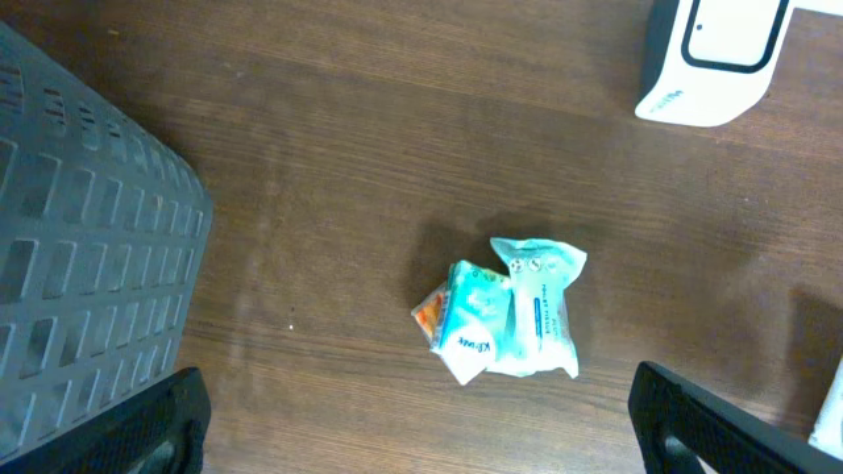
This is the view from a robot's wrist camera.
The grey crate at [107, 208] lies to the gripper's left.
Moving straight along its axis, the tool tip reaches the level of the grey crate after 14.2 centimeters.
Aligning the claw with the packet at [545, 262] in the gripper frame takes 10.2 centimeters right and 10.1 centimeters down.
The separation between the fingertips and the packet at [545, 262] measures 27.6 centimeters.
